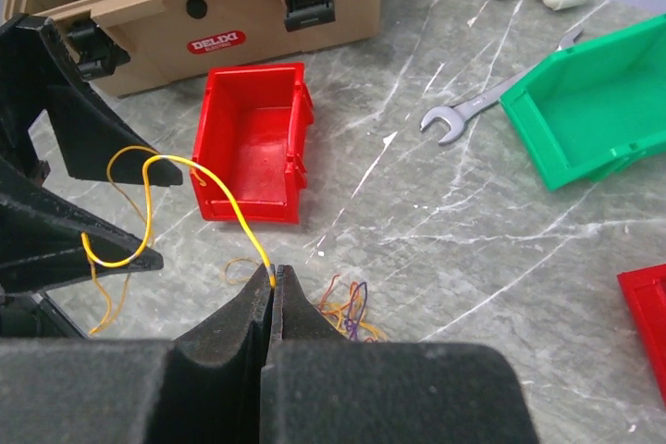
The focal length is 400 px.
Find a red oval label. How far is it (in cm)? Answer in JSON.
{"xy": [230, 39], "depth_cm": 51.1}
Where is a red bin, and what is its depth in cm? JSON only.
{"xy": [258, 106], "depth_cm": 53.8}
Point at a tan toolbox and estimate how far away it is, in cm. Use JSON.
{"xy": [176, 45], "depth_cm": 51.5}
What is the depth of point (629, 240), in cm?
40.0
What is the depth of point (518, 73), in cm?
47.3
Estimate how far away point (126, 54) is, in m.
0.489
